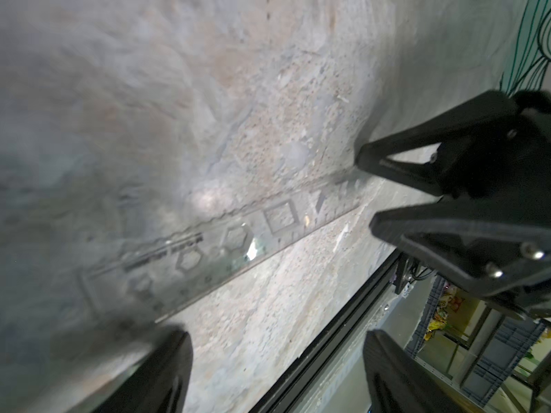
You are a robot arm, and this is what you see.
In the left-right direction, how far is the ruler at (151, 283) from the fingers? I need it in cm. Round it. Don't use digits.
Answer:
Left: four centimetres.
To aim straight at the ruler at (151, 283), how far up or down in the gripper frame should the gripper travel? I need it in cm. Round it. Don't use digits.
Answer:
Up: three centimetres.
